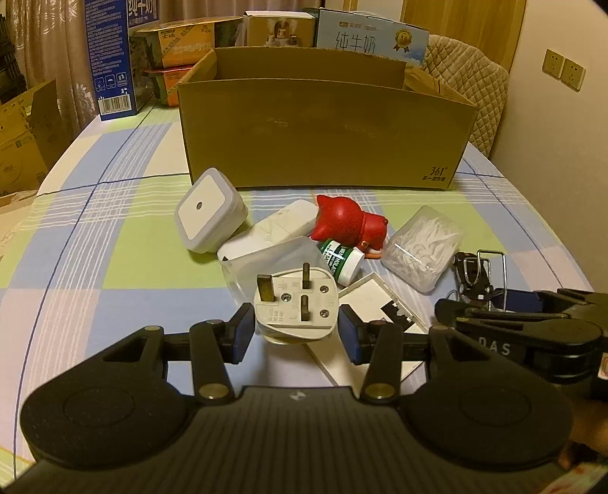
To approach the white square night light from the side away from the red toy, do I come in from the right or left, in the camera view? Answer in JSON.
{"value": "left"}
Which half of the picture (right or left) would you mask so that the white square night light disappears? Answer in JSON.
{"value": "left"}
Which of the white square night light or the white plug survives longer if the picture is cropped upward from its bottom? Answer in JSON.
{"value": "the white square night light"}
Is the strip of image to the left of the shiny metal clip stand @ (480, 274) wider than the strip to its right? Answer in JSON.
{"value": "yes"}
Is the sign of range_to(the white plug) minus range_to(the red toy) negative or positive? Answer in JSON.
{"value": "negative"}
With a close-up lens at one fixed working distance, which of the big open cardboard box @ (323, 129) or the white plug would take less scanning to image completely? Answer in JSON.
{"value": "the white plug"}
